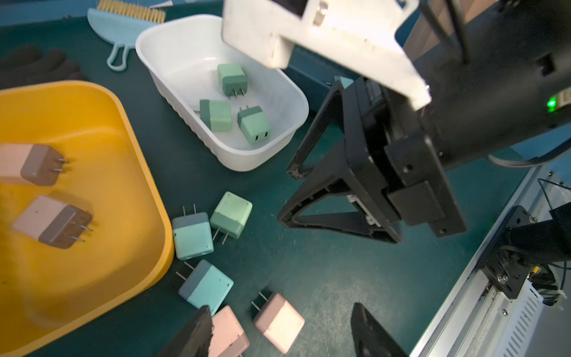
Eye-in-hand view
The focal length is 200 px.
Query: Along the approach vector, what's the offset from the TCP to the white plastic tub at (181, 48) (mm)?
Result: About 328 mm.
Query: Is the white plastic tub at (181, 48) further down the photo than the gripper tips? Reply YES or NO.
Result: NO.
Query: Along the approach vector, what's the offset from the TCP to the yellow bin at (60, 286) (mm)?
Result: About 78 mm.
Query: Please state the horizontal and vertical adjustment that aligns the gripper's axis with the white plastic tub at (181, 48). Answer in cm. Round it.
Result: 16 cm to the left / 13 cm up.
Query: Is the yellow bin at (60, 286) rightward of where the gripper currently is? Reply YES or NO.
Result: NO.
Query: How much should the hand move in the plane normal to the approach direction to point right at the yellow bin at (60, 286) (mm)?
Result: 228 mm to the left / 86 mm down.
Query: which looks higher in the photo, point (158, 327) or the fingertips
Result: The fingertips.
